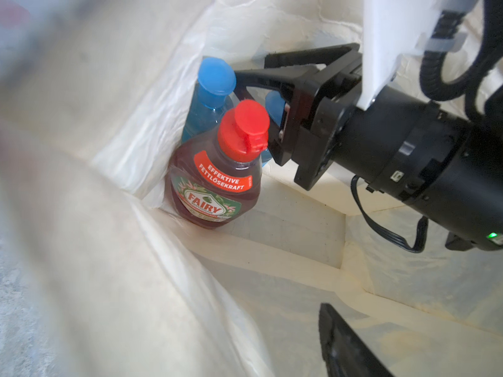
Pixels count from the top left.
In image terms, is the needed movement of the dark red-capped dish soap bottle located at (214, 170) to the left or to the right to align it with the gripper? right
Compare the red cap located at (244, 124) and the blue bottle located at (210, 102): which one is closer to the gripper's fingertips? red cap
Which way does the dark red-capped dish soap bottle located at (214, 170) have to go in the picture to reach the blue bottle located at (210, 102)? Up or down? up
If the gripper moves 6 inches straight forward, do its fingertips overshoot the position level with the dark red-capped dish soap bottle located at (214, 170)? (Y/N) Y.
